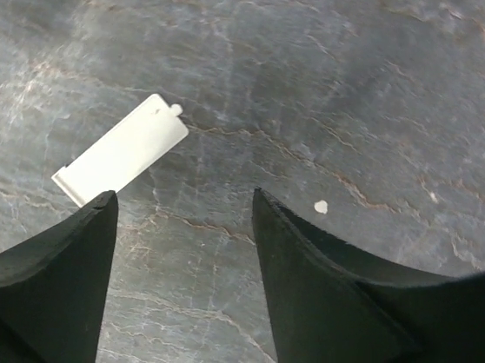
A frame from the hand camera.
The gap between the jaw tips and the white cover plate at pixel (x=121, y=157) is about 4 cm.
